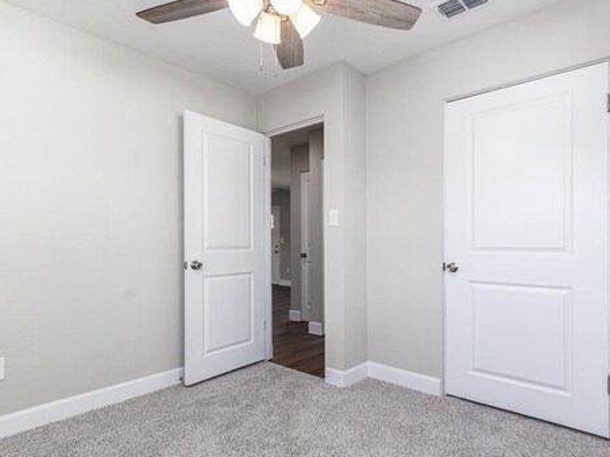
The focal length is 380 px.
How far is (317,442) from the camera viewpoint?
197 centimetres

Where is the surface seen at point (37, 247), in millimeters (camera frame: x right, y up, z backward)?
(-1570, -120, -2406)

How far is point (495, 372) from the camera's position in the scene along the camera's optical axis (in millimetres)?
2288

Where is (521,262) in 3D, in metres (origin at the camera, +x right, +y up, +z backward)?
(1.35, -0.21, -2.20)

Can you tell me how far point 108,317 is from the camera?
2.68 m

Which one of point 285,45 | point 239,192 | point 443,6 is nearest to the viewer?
point 285,45

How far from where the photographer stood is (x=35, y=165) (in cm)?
243

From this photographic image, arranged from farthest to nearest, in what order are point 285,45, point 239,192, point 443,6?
point 239,192, point 443,6, point 285,45

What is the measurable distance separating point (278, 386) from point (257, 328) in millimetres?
665

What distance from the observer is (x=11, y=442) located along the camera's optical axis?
2.15m

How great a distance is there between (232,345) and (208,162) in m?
1.50

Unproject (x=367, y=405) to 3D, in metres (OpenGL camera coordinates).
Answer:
(0.42, -1.18, -2.42)

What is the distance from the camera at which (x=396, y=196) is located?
9.35 ft

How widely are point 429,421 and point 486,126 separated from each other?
189 cm

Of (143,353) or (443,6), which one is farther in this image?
(143,353)

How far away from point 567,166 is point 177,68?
2.85 metres

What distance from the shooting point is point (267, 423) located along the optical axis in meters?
2.21

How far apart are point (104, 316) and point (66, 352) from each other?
11.5 inches

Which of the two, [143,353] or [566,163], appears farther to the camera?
[143,353]

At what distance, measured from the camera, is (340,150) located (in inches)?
114

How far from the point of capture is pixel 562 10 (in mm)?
2088

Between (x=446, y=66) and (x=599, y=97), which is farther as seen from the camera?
(x=446, y=66)

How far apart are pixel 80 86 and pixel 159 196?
829 millimetres
